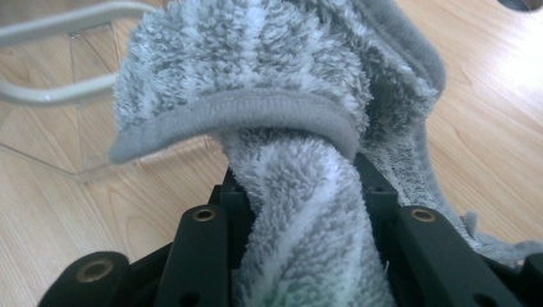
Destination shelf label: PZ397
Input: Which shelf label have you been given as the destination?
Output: Shelf label PZ397
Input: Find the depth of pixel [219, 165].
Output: 8.6 inches
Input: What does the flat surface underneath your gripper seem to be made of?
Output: It seems to be made of light wood or a wood-look laminate.
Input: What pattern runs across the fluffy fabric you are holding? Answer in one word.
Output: Stripes
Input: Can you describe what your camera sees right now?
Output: My black gripper is holding a fluffy grey cloth with lighter stripes and a smooth grey border. Below it is a light wood-look surface. A clear plastic item and a curved white bar or tube are at the upper left.
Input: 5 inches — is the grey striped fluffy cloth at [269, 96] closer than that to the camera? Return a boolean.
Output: true
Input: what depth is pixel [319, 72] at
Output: 2.8 inches
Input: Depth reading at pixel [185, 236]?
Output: 2.6 inches
